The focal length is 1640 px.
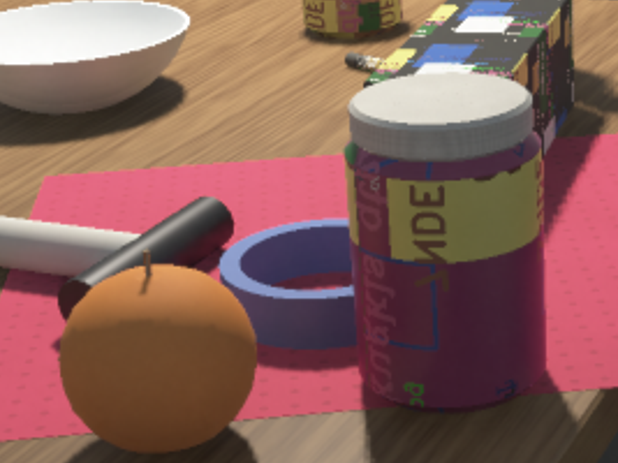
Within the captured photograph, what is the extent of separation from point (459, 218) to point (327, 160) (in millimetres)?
338

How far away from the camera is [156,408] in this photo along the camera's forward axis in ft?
1.975

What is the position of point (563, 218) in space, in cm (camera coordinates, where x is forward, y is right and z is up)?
(83.2, 13.0, 0.7)

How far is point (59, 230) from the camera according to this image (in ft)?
2.621

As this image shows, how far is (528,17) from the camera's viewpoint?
931 millimetres

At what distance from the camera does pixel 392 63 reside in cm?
86.0

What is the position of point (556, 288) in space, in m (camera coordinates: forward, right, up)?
(0.752, 0.114, -0.026)

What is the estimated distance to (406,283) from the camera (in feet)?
2.048

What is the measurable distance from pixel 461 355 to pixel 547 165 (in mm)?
300

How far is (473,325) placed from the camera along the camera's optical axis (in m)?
0.626

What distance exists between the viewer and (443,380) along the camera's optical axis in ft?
2.083

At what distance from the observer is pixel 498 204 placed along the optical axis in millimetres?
612

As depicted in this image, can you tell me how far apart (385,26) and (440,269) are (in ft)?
1.958

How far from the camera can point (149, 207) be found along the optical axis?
893 mm

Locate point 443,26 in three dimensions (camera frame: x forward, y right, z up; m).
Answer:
(0.924, 0.076, 0.116)
